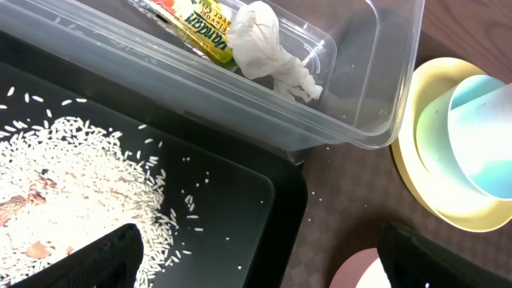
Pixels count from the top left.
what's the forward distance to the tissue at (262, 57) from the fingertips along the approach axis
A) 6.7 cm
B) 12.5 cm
B) 12.5 cm
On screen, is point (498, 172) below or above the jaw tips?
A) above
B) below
A) above
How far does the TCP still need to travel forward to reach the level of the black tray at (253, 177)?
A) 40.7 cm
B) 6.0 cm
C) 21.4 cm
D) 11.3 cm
D) 11.3 cm
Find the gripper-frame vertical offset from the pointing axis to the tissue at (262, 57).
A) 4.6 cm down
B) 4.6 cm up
B) 4.6 cm up
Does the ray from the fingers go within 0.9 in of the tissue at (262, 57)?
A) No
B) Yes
A) No
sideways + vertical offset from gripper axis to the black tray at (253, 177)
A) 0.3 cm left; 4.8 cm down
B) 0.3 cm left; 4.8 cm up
A) 0.3 cm left; 4.8 cm down
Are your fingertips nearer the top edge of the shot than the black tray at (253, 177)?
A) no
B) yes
A) no
